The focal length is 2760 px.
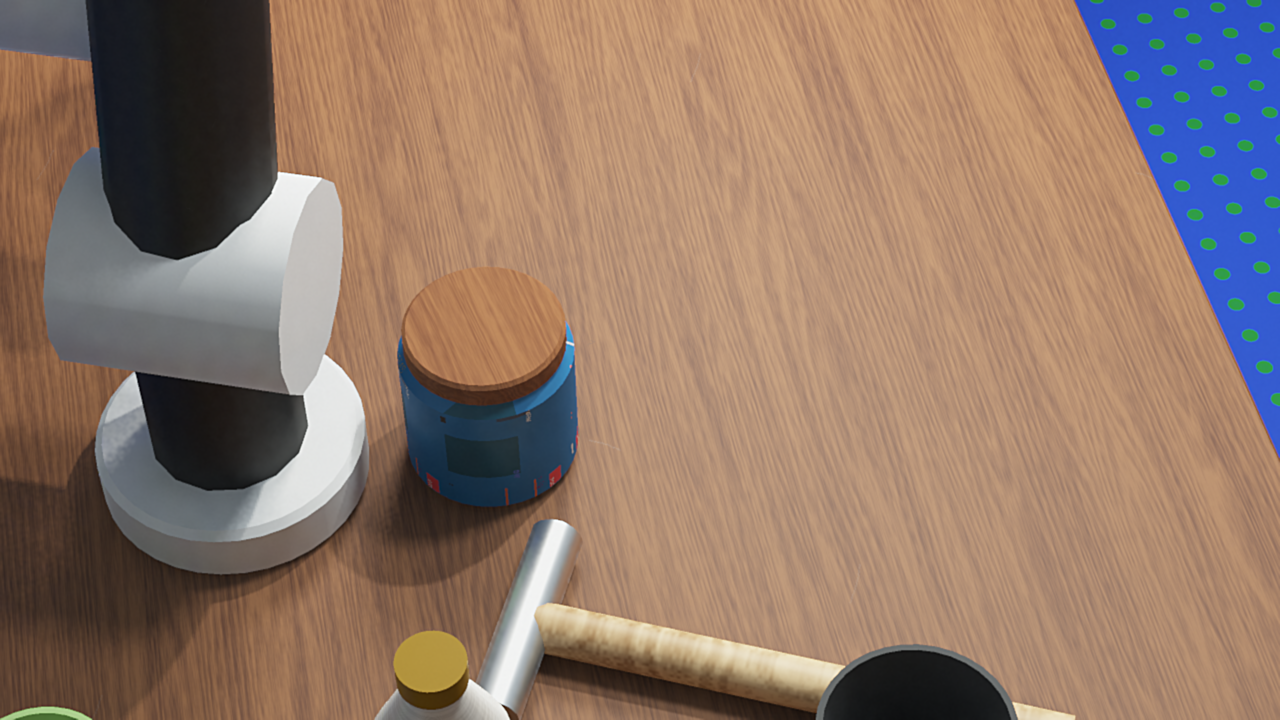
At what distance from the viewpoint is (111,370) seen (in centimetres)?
148.1

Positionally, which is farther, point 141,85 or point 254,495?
point 254,495

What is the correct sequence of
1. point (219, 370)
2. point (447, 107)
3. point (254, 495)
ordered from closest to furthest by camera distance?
point (219, 370) < point (254, 495) < point (447, 107)

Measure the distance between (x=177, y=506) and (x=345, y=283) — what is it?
195mm

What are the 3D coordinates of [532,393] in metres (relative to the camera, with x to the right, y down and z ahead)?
(-0.053, 0.017, 1.362)

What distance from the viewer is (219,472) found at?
1.37m

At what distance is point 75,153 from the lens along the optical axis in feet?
5.21

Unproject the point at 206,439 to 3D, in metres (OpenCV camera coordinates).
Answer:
(-0.212, 0.039, 1.352)

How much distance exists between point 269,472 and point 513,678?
0.17 metres

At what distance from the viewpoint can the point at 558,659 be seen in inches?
53.42

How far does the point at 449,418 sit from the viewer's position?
1.36 meters

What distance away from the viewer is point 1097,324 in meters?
1.49

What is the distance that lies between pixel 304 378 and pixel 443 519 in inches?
5.23

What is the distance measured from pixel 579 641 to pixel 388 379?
213 mm

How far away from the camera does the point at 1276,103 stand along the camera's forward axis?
2534 millimetres

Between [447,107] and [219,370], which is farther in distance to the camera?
[447,107]

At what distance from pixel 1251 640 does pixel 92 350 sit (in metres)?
0.58

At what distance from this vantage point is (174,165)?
4.052 feet

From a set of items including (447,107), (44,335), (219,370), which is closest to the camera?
(219,370)

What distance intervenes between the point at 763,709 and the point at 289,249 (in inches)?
12.58

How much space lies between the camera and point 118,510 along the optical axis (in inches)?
54.67

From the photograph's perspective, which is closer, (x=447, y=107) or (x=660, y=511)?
(x=660, y=511)

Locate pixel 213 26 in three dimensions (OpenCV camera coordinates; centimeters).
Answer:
(-18.5, -14.5, 120.1)
